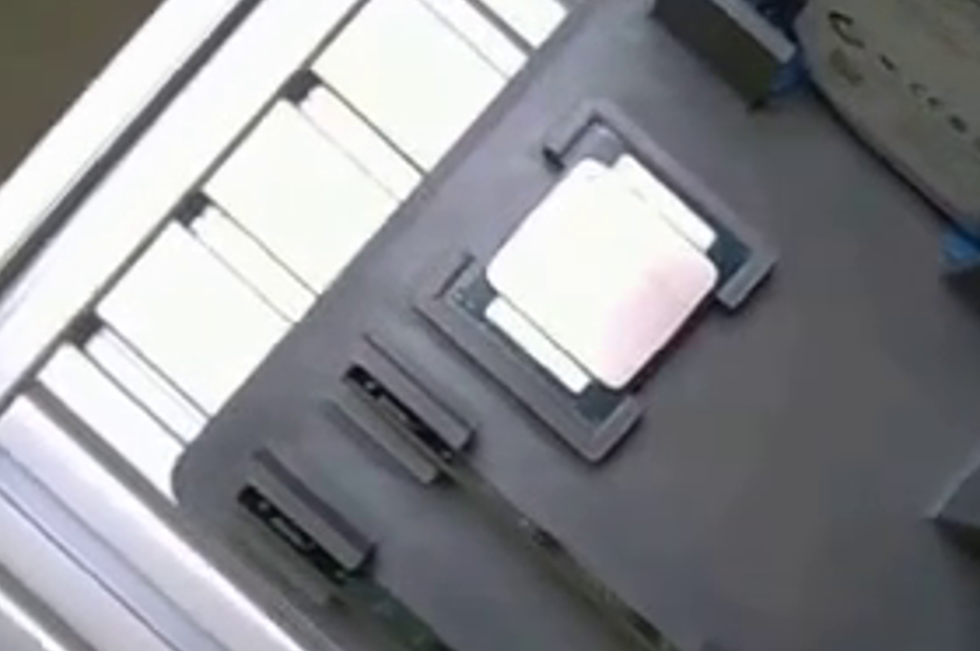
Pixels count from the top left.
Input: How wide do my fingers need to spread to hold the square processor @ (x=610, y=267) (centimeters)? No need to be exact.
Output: It measures about 4 cm.
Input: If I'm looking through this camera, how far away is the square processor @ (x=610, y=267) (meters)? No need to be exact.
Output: Looks like 0.31 m.
